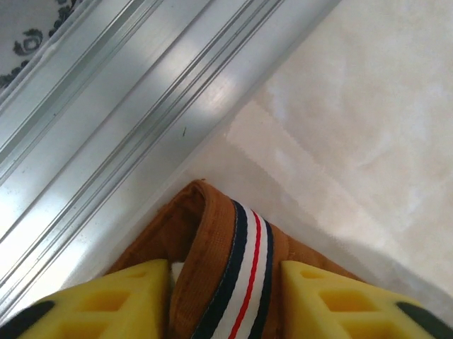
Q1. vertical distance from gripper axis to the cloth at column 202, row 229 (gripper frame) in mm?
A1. up: 25

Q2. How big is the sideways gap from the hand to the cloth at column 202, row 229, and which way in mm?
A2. left: 6

